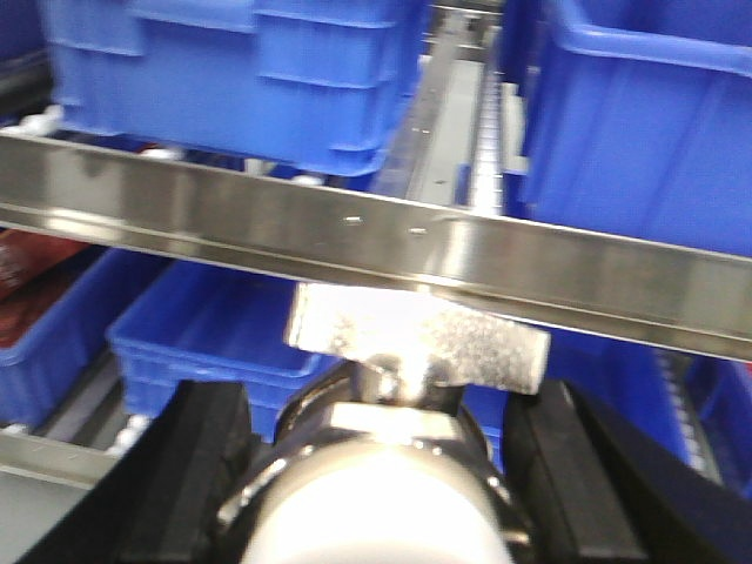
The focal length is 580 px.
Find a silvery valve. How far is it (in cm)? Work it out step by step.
Position in the image: (418, 343)
Edge pixels: (287, 337), (545, 361)
Size in the image = sqrt((545 - 287)^2 + (361 - 337)^2) = 259 px
Physical size: about 4.9 cm
Depth = focal length * physical size / size in the image = 580 * 4.9 / 259 = 11.0 cm
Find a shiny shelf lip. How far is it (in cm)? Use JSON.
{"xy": [670, 296], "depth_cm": 49.7}
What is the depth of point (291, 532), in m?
0.08
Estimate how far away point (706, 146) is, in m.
0.45
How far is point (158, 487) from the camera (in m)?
0.08
